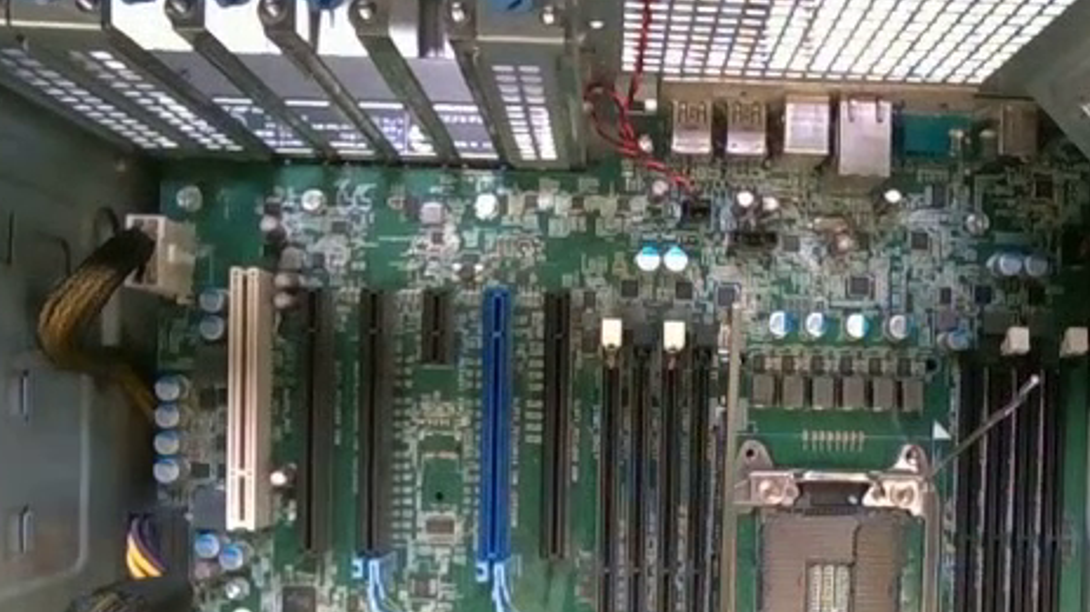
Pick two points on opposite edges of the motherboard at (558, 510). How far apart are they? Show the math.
Actual span ≈ 31.1 cm
Endpoints: (187, 535), (1080, 477)
Span in pixels = √((1080 − 187)² + (535 − 477)²) = 895 px
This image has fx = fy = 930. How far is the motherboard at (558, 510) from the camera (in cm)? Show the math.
Depth = focal length × actual span / span in pixels = 930 × 31.1 / 895 = 32.3 cm
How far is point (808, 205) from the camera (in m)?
0.32
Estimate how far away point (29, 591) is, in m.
0.26
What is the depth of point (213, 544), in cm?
30.9
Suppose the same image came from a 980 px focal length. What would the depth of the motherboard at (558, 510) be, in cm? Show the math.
Depth = focal length × actual span / span in pixels = 980 × 31.1 / 895 = 34.1 cm
